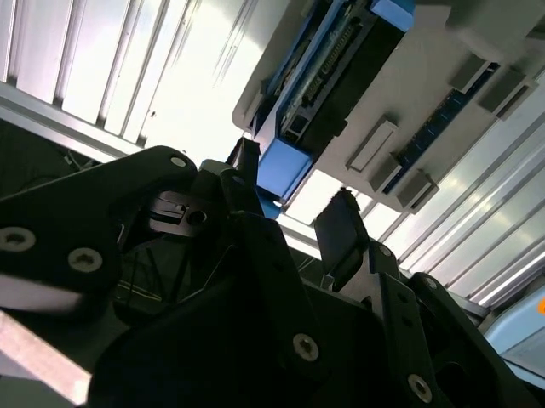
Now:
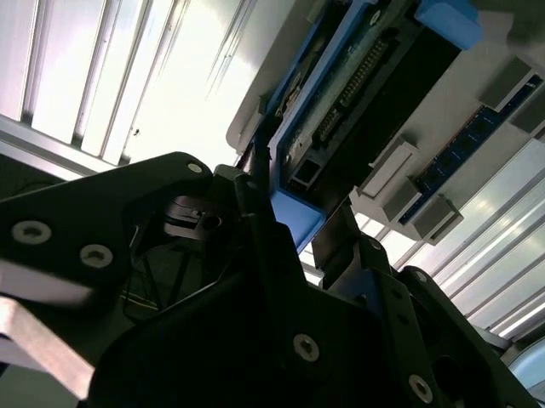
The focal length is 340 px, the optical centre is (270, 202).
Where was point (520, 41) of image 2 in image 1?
[451, 26]
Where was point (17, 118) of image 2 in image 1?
[49, 101]
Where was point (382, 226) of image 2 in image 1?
[370, 199]
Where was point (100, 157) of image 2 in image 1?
[121, 136]
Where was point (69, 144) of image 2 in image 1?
[94, 124]
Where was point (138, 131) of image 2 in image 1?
[154, 113]
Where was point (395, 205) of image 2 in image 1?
[379, 178]
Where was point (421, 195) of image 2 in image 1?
[401, 167]
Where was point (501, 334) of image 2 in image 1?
[480, 302]
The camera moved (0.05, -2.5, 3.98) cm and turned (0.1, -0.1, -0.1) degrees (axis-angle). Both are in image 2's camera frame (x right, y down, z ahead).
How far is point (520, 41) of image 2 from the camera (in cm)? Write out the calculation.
Same point in image 1: (451, 26)
Lens distortion: small
With the camera's turn undone = (451, 26) rotated by (-0.1, 0.1, 0.1) degrees = (452, 27)
Disparity in x = 452 - 520 = -68 px
Pixels from centre = 452 - 270 = 182 px
Depth = (focal length * move right - pixels from centre * move ahead) / disparity = (340 * 0.05 - 182 * 3.98) / (-68) = (17 - 724.36) / (-68) = -707.36 / (-68) = 10.4 cm
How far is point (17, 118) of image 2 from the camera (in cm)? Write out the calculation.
Same point in image 1: (49, 101)
Lens distortion: small
With the camera's turn undone = (49, 101) rotated by (-0.1, 0.1, 0.1) degrees = (50, 101)
Disparity in x = 50 - 17 = 33 px
Pixels from centre = 50 - 270 = -220 px
Depth = (focal length * move right - pixels from centre * move ahead) / disparity = (340 * 0.05 - (-220) * 3.98) / 33 = (17 - (-875.6)) / 33 = 892.6 / 33 = 27.0 cm
